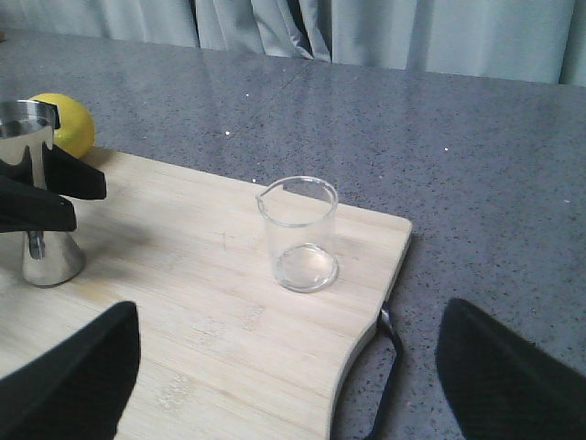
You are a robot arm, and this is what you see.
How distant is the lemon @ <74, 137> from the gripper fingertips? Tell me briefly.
The lemon @ <74, 137> sits 356 mm from the gripper's fingertips.
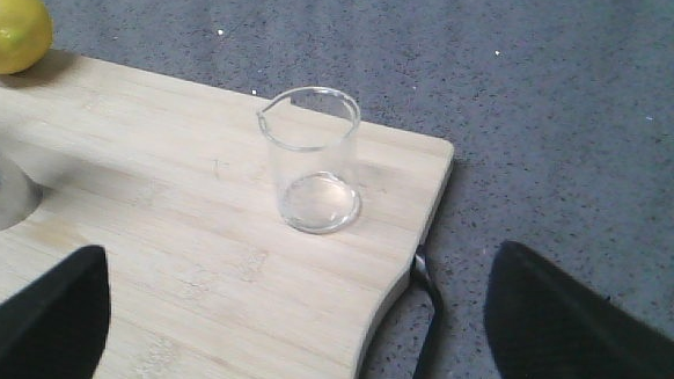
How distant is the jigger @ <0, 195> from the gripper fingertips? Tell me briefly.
The jigger @ <0, 195> sits 249 mm from the gripper's fingertips.
